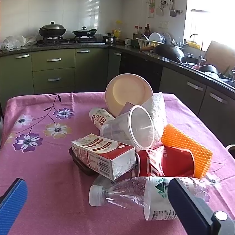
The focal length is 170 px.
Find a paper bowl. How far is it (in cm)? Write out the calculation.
Position in the image: (127, 93)
Edge pixels: (105, 101), (147, 81)
Size in the image = √((147 - 105)² + (101 - 81)²) = 47 px
Actual size ≈ 12.1 cm
Depth = focal length · actual size / size in the image = 170 · 12.1 / 47 = 43.8 cm
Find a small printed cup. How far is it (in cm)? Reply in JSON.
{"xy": [100, 117], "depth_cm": 40.3}
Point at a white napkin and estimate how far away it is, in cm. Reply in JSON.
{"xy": [158, 109], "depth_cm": 33.9}
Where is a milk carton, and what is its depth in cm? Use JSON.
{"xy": [103, 157], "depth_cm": 24.2}
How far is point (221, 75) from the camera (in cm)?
98.0
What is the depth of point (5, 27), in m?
1.557
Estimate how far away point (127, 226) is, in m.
0.224
